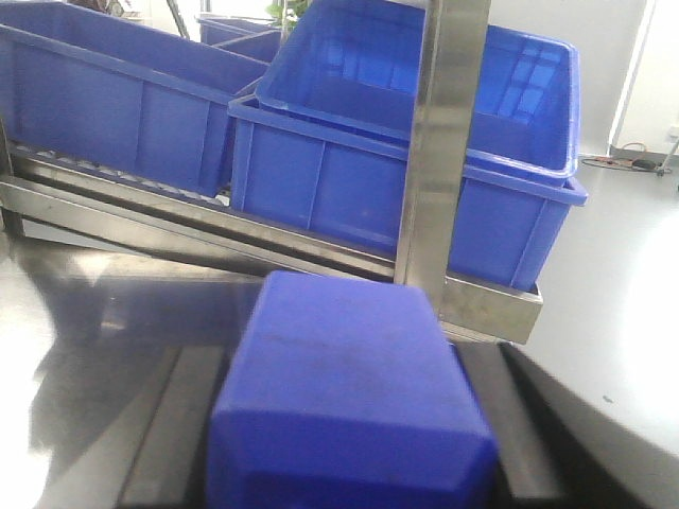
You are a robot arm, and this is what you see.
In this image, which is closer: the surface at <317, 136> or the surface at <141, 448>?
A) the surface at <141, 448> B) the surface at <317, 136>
A) the surface at <141, 448>
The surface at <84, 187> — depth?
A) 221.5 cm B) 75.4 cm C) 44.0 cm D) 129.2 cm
B) 75.4 cm
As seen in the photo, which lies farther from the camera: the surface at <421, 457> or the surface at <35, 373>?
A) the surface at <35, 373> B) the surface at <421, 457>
A) the surface at <35, 373>
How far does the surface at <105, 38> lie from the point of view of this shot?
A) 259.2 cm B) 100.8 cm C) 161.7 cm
B) 100.8 cm
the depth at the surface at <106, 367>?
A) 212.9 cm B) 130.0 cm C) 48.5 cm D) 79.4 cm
C) 48.5 cm
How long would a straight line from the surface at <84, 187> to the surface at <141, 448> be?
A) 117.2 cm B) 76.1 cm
B) 76.1 cm
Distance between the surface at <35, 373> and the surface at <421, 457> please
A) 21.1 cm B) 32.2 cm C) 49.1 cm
C) 49.1 cm
